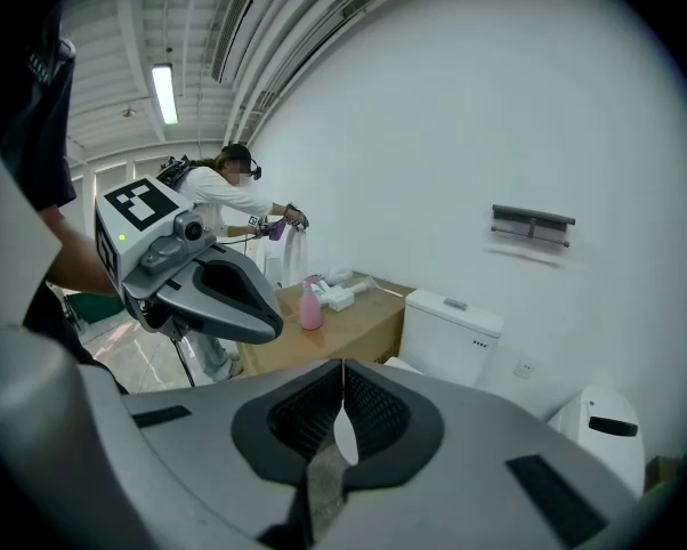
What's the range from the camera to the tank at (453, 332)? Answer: 0.519 meters
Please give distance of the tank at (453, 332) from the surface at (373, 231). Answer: 0.712 meters
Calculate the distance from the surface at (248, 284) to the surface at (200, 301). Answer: 0.049 meters
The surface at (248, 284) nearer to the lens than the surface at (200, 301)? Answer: nope
